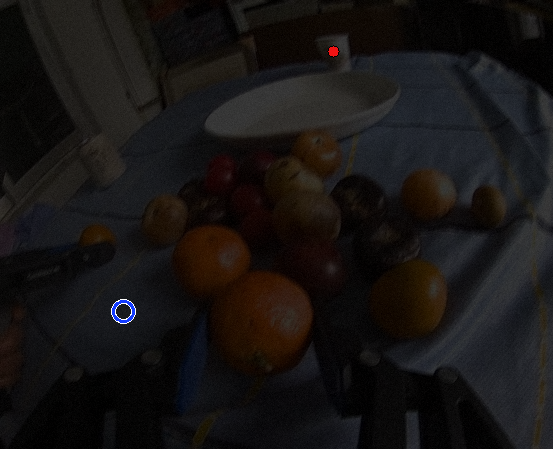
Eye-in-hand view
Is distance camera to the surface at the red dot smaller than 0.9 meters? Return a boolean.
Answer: True
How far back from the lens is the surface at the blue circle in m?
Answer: 0.172 meters.
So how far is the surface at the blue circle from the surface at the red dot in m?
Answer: 0.578 meters.
